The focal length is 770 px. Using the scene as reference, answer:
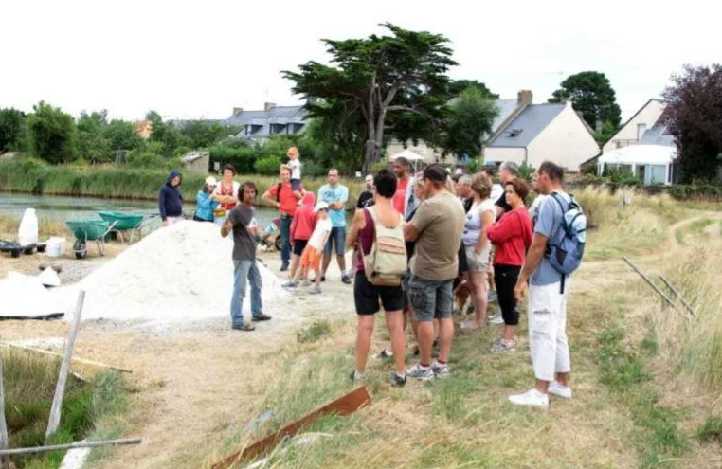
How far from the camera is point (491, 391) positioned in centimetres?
543

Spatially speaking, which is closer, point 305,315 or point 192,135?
point 305,315

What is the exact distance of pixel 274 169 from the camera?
4701 cm

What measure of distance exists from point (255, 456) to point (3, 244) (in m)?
10.6

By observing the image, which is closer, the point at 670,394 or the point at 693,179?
the point at 670,394

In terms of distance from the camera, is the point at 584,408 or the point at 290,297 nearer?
the point at 584,408

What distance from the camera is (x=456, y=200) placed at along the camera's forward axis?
5.40 metres

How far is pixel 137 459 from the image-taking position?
16.4ft

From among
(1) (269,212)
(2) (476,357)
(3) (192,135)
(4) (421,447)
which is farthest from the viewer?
(3) (192,135)

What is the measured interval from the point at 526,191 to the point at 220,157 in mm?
45937

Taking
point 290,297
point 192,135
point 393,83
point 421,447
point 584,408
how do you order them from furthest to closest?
point 192,135 → point 393,83 → point 290,297 → point 584,408 → point 421,447

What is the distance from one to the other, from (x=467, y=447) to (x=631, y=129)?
168ft

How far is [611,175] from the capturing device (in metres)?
31.3

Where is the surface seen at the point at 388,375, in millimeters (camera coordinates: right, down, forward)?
(205, 1035, 5638)

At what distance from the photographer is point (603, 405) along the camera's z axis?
206 inches

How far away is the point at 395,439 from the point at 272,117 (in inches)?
3025

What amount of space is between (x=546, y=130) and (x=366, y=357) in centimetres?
4899

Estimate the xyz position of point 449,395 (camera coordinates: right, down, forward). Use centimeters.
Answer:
(60, 108, 518)

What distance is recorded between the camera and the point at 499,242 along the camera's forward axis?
616 centimetres

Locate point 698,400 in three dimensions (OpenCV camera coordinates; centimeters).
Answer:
(233, 114, 530)

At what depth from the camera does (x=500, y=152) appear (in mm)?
52414

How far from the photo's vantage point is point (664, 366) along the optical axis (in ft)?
19.6

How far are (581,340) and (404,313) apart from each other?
1660 millimetres
